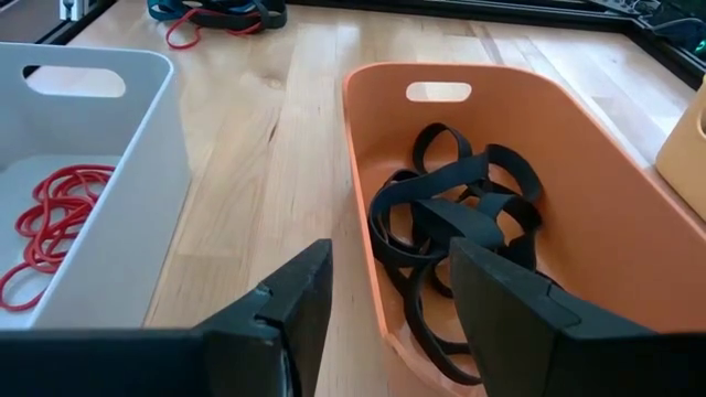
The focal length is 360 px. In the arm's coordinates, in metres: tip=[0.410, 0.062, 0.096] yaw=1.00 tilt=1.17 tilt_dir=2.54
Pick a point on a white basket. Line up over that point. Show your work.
White basket: pixel (62, 130)
Going straight down, the gripper lands at: (357, 376)
Gap right in the picture ≈ -0.204 m
Gap up in the picture ≈ 0.140 m
Picture right, in the arm's axes = (cos(yaw), sin(yaw)) = (cos(1.00), sin(1.00)) = (0.540, 0.841)
Picture up, in the arm's axes = (-sin(yaw), cos(yaw)) = (-0.841, 0.540)
Move = gap right × picture right + gap up × picture up = -0.204 × (0.540, 0.841) + 0.140 × (-0.841, 0.540) = (-0.228, -0.096) m
Target = tip + move = (0.410, 0.062) + (-0.228, -0.096) = (0.182, -0.034) m
Distance to move = √((-0.228)² + (-0.096)²) = 0.247 m
Already lined up (within 0.02 m)? 0.247 ≥ 0.02, so no
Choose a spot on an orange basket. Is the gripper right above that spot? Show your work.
Orange basket: pixel (621, 238)
Going straight down, the gripper lands at: (357, 376)
Gap right in the picture ≈ 0.135 m
Gap up in the picture ≈ 0.053 m
Picture right, in the arm's axes = (cos(yaw), sin(yaw)) = (cos(1.00), sin(1.00)) = (0.540, 0.841)
Picture up, in the arm's axes = (-sin(yaw), cos(yaw)) = (-0.841, 0.540)
Move = gap right × picture right + gap up × picture up = 0.135 × (0.540, 0.841) + 0.053 × (-0.841, 0.540) = (0.028, 0.142) m
Target = tip + move = (0.410, 0.062) + (0.028, 0.142) = (0.438, 0.204) m
Distance to move = √(0.028² + 0.142²) = 0.145 m
Lined up (within 0.02 m)? 0.145 ≥ 0.02, so no
